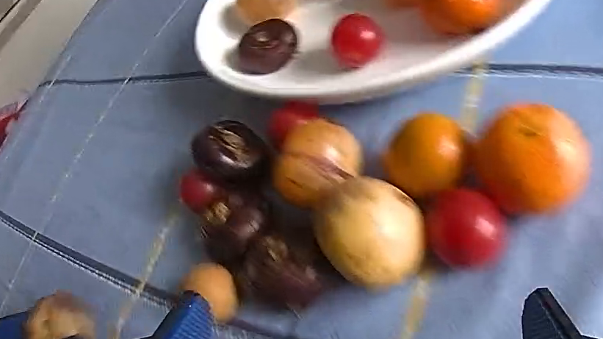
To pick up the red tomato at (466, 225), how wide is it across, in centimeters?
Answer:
3.1 centimeters
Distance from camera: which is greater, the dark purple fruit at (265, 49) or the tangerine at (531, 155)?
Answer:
the dark purple fruit
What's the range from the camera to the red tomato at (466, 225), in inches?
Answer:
6.6 inches
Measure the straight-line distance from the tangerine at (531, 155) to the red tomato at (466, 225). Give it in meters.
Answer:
0.036 meters
